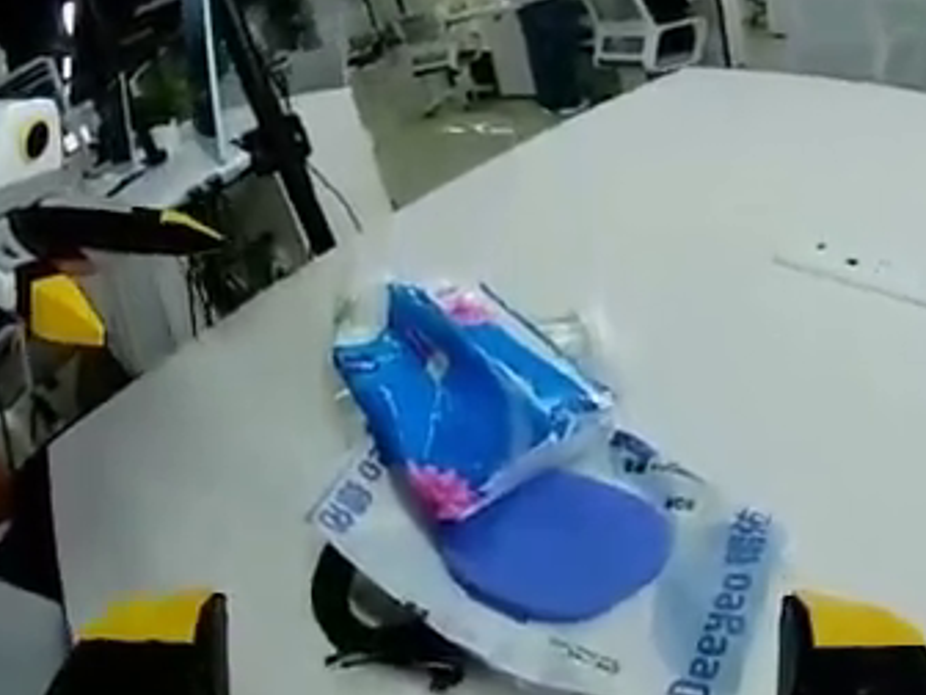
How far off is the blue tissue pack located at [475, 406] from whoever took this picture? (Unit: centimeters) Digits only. 28.3
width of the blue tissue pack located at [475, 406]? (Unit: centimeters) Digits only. 10.5
